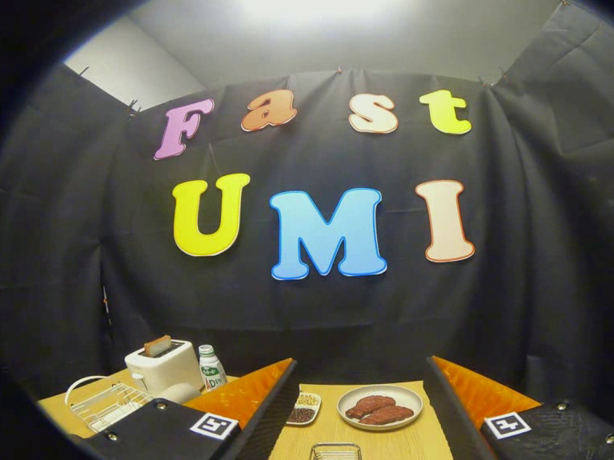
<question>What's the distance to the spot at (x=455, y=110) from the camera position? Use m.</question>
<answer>0.834</answer>
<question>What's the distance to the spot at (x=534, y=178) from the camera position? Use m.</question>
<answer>0.632</answer>
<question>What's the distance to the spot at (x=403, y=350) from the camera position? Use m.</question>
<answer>0.692</answer>
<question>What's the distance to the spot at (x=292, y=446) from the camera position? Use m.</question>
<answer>0.345</answer>
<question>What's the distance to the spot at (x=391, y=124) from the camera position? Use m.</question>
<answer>0.851</answer>
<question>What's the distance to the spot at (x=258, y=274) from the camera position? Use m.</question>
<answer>0.801</answer>
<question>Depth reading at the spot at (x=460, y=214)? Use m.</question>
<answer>0.749</answer>
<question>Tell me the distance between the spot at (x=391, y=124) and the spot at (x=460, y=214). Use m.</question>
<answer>0.448</answer>
